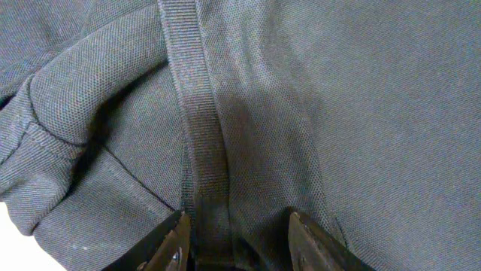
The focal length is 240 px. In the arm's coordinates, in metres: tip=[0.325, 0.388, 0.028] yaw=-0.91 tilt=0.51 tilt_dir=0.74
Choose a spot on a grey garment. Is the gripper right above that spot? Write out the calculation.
Grey garment: at (313, 95)
Going straight down, the gripper lands at: (238, 219)
Offset right in the picture ≈ 0.038 m
Offset up in the picture ≈ 0.058 m
Picture right, in the arm's axes = (cos(yaw), sin(yaw)) = (cos(-0.91), sin(-0.91)) = (0.614, -0.790)
Picture up, in the arm's axes = (-sin(yaw), cos(yaw)) = (0.790, 0.614)
Move = offset right · picture right + offset up · picture up = 0.038 · (0.614, -0.790) + 0.058 · (0.790, 0.614) = (0.069, 0.006) m
Goal = tip + move = (0.325, 0.388) + (0.069, 0.006) = (0.394, 0.394) m
Distance to move = √(0.069² + 0.006²) = 0.069 m
Lined up (within 0.02 m)? 0.069 ≥ 0.02, so no
